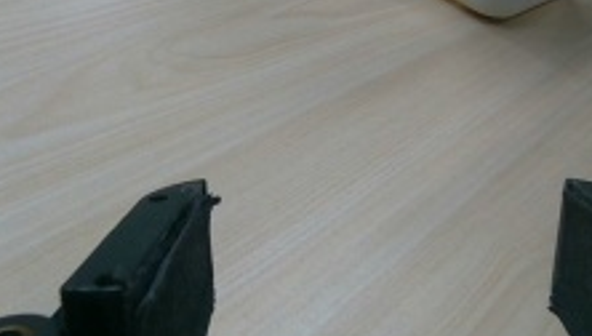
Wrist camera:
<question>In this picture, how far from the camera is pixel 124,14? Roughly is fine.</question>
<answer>30 cm.</answer>
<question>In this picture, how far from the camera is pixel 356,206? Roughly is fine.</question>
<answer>23 cm.</answer>
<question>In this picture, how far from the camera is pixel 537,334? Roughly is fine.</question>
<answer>19 cm.</answer>
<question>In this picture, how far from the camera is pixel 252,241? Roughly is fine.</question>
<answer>21 cm.</answer>
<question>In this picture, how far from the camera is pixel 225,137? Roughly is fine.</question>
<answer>24 cm.</answer>
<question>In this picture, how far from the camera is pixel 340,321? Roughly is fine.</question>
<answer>19 cm.</answer>
